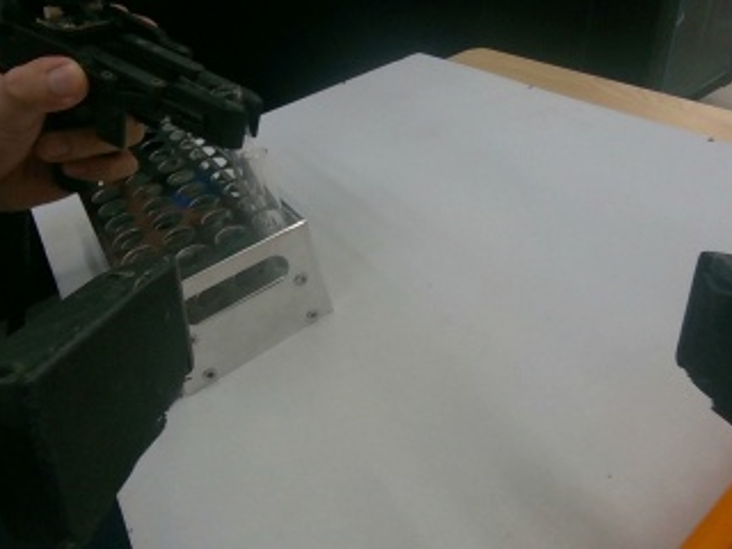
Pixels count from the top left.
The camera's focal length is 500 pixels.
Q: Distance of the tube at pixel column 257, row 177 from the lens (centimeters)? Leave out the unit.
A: 27.5
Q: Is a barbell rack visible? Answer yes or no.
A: No
